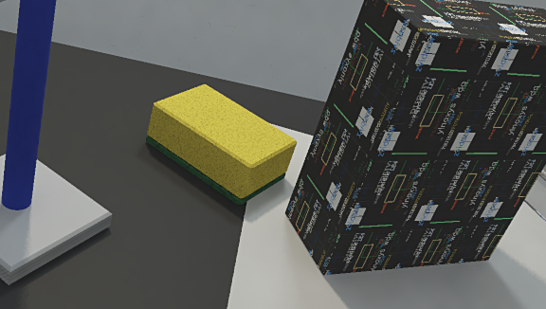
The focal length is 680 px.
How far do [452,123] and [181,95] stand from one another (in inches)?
9.33

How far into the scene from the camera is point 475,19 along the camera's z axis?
458 millimetres

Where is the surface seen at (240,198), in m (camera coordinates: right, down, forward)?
(-0.026, 0.035, 0.546)

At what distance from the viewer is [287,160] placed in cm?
58.2

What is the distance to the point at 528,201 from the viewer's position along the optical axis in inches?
26.92

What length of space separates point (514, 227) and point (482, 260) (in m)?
0.079

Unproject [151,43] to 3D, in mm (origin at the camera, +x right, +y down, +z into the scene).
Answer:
(-171, -156, 946)

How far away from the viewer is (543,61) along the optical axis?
1.505 feet

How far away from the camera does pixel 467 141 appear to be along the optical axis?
0.479 meters

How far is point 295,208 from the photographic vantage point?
0.541 m

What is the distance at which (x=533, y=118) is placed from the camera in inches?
19.33

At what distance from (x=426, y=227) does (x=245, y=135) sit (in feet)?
0.523

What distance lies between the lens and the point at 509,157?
50.8 centimetres

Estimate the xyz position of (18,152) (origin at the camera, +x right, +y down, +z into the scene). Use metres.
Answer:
(-0.161, -0.001, 0.425)

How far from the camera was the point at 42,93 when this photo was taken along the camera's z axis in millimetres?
409
